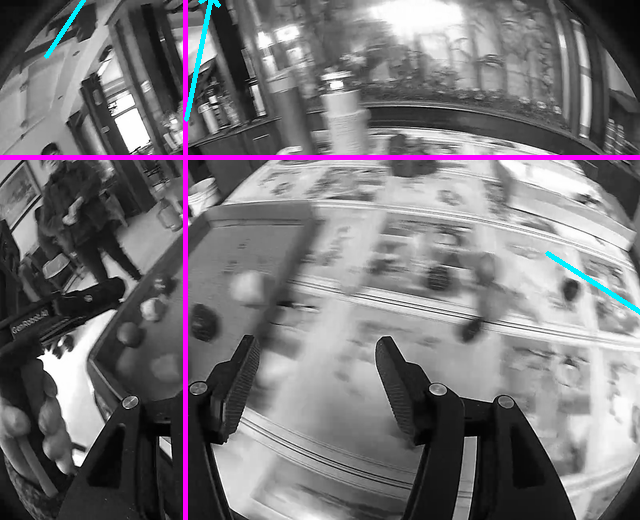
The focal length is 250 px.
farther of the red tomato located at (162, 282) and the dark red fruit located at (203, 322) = The red tomato.
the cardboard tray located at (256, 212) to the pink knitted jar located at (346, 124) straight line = 10.0 inches.
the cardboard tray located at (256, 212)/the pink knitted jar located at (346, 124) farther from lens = The pink knitted jar.
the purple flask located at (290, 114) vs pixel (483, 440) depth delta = 15.1 inches.
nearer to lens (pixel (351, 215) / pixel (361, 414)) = Pixel (361, 414).
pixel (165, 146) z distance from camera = 65.0 inches.
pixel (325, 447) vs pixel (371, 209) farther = Pixel (371, 209).
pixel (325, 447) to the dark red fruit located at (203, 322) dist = 6.2 inches.
